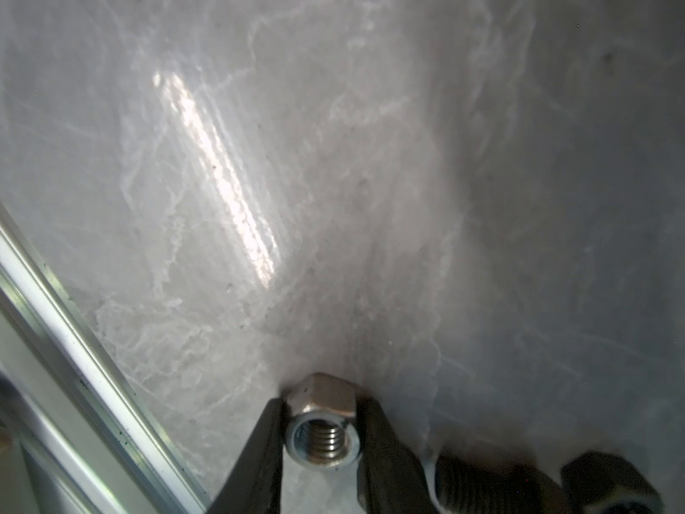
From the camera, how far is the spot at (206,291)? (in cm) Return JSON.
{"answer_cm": 8.6}
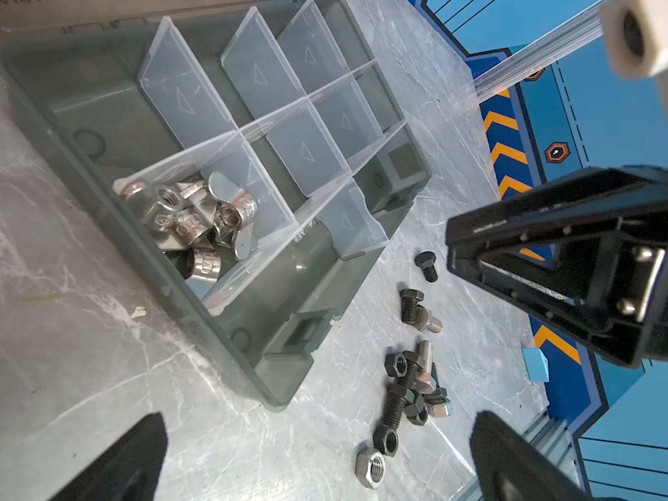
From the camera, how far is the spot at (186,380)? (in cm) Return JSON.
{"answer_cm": 18.6}
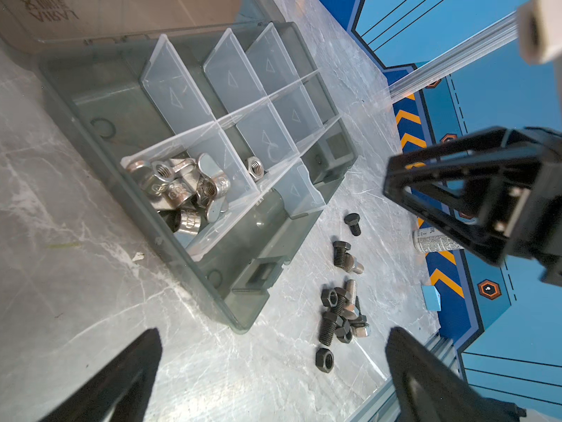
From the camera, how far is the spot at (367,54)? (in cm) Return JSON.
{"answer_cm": 67.6}
